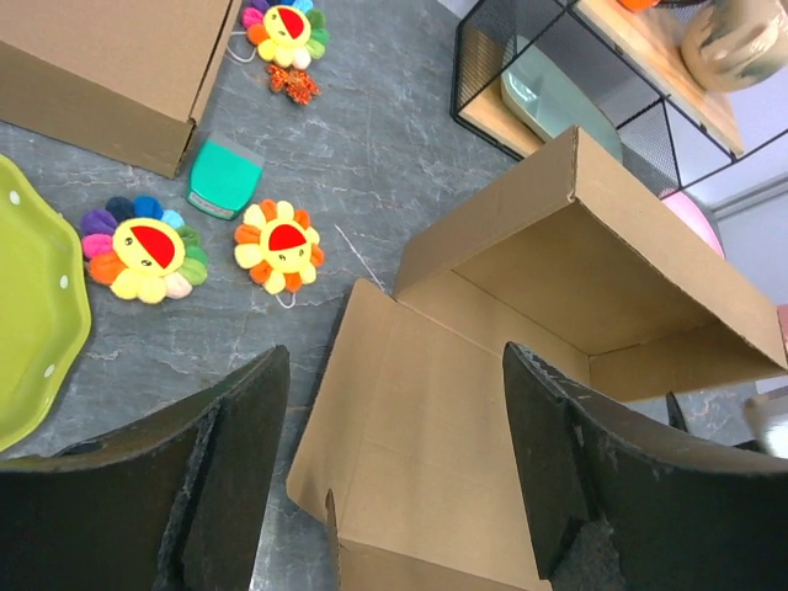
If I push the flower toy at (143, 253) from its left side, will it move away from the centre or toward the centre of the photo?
toward the centre
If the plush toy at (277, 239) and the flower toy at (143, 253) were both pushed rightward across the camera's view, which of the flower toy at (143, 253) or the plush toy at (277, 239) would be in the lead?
the plush toy
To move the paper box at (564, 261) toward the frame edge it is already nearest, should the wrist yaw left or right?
left
